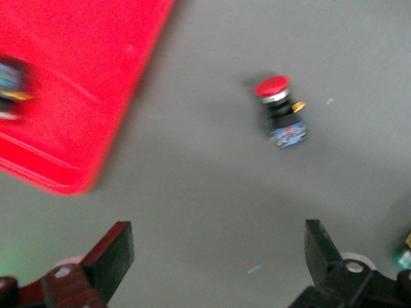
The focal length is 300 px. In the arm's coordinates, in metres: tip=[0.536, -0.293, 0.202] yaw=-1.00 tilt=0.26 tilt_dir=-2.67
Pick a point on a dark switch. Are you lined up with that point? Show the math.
Dark switch: at (7, 86)
Going straight down, the gripper lands at: (234, 120)
Error right in the picture ≈ -0.247 m
Error up in the picture ≈ 0.052 m
Picture right, in the arm's axes = (cos(yaw), sin(yaw)) = (cos(-1.00), sin(-1.00)) = (0.540, -0.841)
Picture up, in the arm's axes = (-sin(yaw), cos(yaw)) = (0.841, 0.540)
Move = error right * picture right + error up * picture up = -0.247 * (0.540, -0.841) + 0.052 * (0.841, 0.540) = (-0.090, 0.236) m
Goal = tip + move = (0.536, -0.293) + (-0.090, 0.236) = (0.446, -0.057) m
Length of the move = sqrt((-0.090)^2 + 0.236^2) = 0.253 m
Lined up (within 0.02 m)? 0.253 >= 0.02, so no
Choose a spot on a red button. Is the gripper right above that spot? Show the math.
Red button: at (280, 110)
Going straight down, the gripper lands at: (234, 120)
Error right in the picture ≈ 0.052 m
Error up in the picture ≈ 0.020 m
Picture right, in the arm's axes = (cos(yaw), sin(yaw)) = (cos(-1.00), sin(-1.00)) = (0.540, -0.841)
Picture up, in the arm's axes = (-sin(yaw), cos(yaw)) = (0.841, 0.540)
Move = error right * picture right + error up * picture up = 0.052 * (0.540, -0.841) + 0.020 * (0.841, 0.540) = (0.045, -0.033) m
Goal = tip + move = (0.536, -0.293) + (0.045, -0.033) = (0.581, -0.326) m
Length of the move = sqrt(0.045^2 + (-0.033)^2) = 0.056 m
Lined up (within 0.02 m)? 0.056 >= 0.02, so no
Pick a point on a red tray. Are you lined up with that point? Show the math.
Red tray: at (83, 25)
Going straight down, the gripper lands at: (234, 120)
Error right in the picture ≈ -0.161 m
Error up in the picture ≈ 0.113 m
Picture right, in the arm's axes = (cos(yaw), sin(yaw)) = (cos(-1.00), sin(-1.00)) = (0.540, -0.841)
Picture up, in the arm's axes = (-sin(yaw), cos(yaw)) = (0.841, 0.540)
Move = error right * picture right + error up * picture up = -0.161 * (0.540, -0.841) + 0.113 * (0.841, 0.540) = (0.008, 0.196) m
Goal = tip + move = (0.536, -0.293) + (0.008, 0.196) = (0.544, -0.097) m
Length of the move = sqrt(0.008^2 + 0.196^2) = 0.196 m
Lined up (within 0.02 m)? 0.196 >= 0.02, so no
